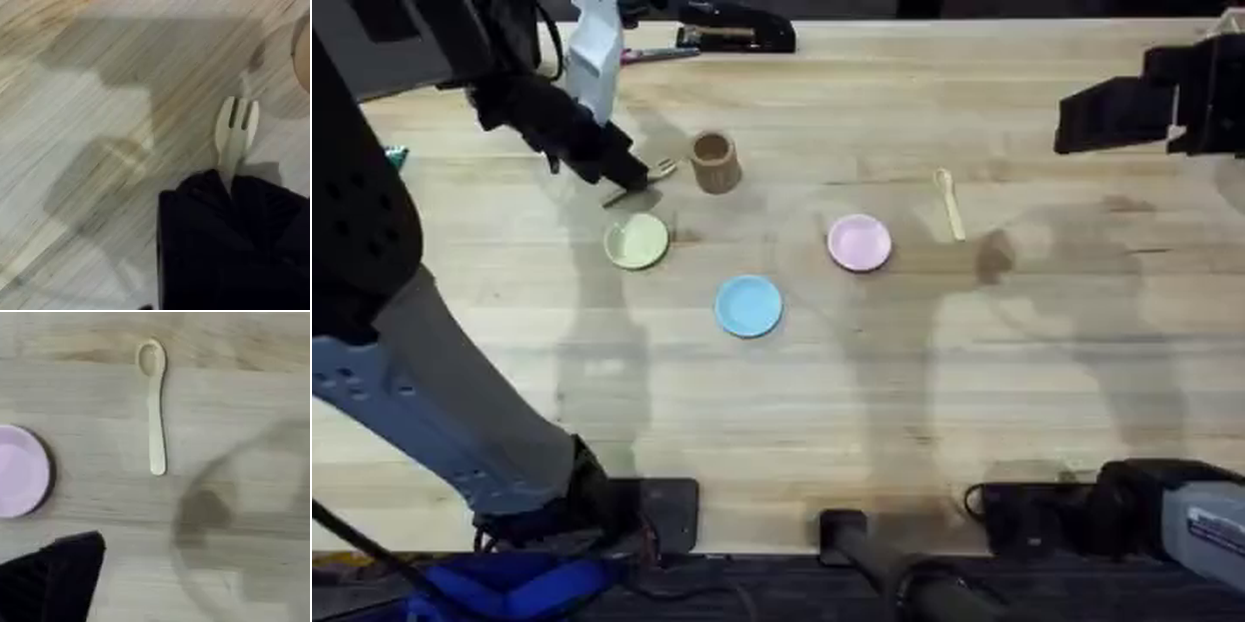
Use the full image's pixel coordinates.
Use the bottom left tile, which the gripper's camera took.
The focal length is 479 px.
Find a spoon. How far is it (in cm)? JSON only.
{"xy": [153, 405], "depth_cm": 39.6}
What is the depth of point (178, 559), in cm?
40.8
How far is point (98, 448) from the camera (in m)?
0.41
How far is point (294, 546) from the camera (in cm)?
40.0
